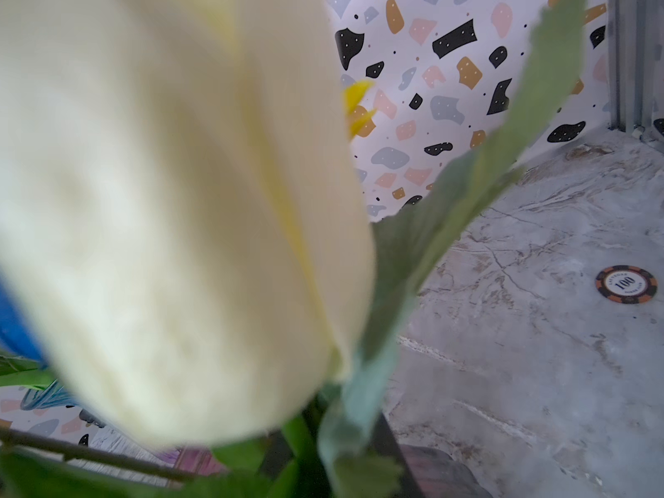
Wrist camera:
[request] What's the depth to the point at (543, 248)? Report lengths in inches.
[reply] Around 12.8 inches
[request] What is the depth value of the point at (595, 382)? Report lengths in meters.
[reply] Around 0.229 meters
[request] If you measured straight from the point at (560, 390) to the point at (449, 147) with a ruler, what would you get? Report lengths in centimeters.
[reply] Around 33.7 centimeters
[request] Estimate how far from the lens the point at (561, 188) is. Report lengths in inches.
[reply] Around 14.3 inches
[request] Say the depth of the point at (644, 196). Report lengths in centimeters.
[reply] Around 29.8 centimeters
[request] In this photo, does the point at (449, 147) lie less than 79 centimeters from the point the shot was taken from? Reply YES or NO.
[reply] YES
